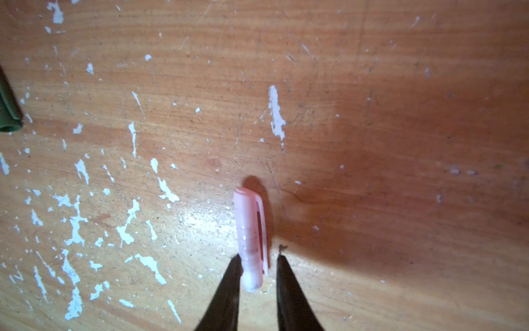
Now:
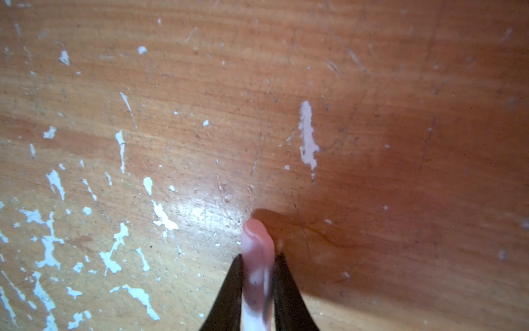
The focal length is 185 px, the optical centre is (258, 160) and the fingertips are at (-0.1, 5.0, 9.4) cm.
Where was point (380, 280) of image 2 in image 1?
[344, 230]
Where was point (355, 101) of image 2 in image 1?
[310, 82]
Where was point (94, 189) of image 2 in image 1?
[112, 172]
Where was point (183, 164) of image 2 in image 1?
[181, 145]
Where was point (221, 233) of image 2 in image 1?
[213, 200]
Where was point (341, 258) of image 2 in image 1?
[310, 213]
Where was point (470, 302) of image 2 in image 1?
[418, 243]
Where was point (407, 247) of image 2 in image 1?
[362, 198]
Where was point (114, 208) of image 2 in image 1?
[128, 187]
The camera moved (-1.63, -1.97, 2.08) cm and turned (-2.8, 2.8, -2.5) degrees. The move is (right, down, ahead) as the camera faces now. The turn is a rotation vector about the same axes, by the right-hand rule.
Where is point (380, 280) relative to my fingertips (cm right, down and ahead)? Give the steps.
In image 1: (344, 230)
Lens distortion: small
With the camera's turn undone = (344, 230) rotated by (2.8, -2.8, 2.5) degrees = (329, 222)
Disparity in y = 222 - 280 = -58 px
Pixels from centre = 222 - 160 = 62 px
Depth = (focal length * move down - pixels from centre * move ahead) / disparity = (185 * (-1.97) - 62 * 2.08) / (-58) = (-364.45 - 128.96) / (-58) = -493.41 / (-58) = 8.5 cm
Right of the camera: about 5.6 cm
Down from the camera: about 5.2 cm
Offset = (right, down, depth) - fingertips = (5.6, 5.2, 8.5) - (-0.1, 5.0, 9.4) = (5.7, 0.2, -0.9) cm
Between the fingers? no
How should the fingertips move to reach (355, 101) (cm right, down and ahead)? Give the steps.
In image 1: (310, 82)
Lens distortion: small
With the camera's turn undone = (310, 82) rotated by (2.8, -2.8, 2.5) degrees = (305, 74)
Disparity in x = 305 - 355 = -50 px
Pixels from centre = 305 - 258 = 47 px
Depth = (focal length * move right - pixels from centre * move ahead) / disparity = (185 * (-1.63) - 47 * 2.08) / (-50) = (-301.55 - 97.76) / (-50) = -399.31 / (-50) = 8.0 cm
Right of the camera: about 4.2 cm
Down from the camera: about -2.4 cm
Offset = (right, down, depth) - fingertips = (4.2, -2.4, 8.0) - (-0.1, 5.0, 9.4) = (4.3, -7.4, -1.4) cm
Between the fingers? no
